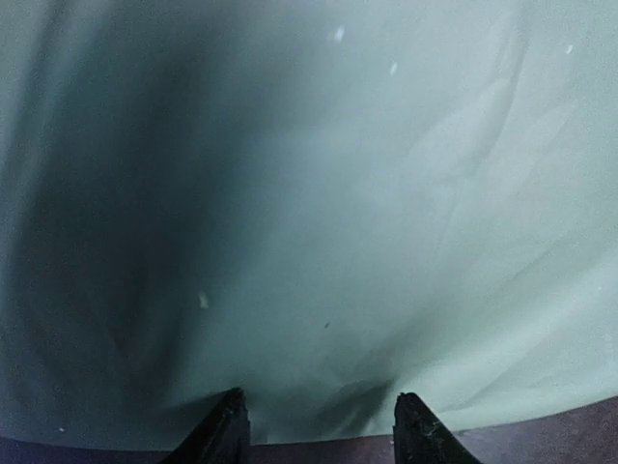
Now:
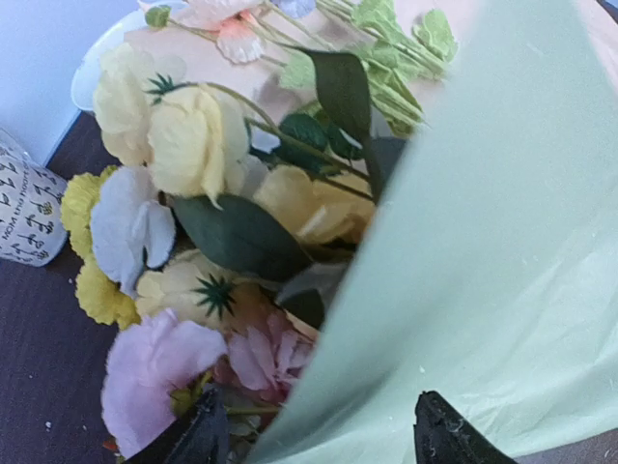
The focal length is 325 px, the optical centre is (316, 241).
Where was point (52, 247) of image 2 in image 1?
out of view
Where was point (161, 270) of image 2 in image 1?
out of view
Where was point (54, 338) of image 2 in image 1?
out of view
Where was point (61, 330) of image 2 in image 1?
out of view
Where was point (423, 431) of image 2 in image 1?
on the gripper
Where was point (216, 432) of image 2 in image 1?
on the gripper
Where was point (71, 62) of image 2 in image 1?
out of view
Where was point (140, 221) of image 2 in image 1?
out of view
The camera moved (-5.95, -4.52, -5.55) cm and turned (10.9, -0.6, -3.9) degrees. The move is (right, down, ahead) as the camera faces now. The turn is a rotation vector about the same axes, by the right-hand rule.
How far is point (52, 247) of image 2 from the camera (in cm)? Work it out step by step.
Match in image 1: out of view, so can't triangulate
Estimated depth ≈ 21.2 cm
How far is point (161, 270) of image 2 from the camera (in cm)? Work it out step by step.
Match in image 1: out of view, so can't triangulate
Estimated depth ≈ 14.7 cm
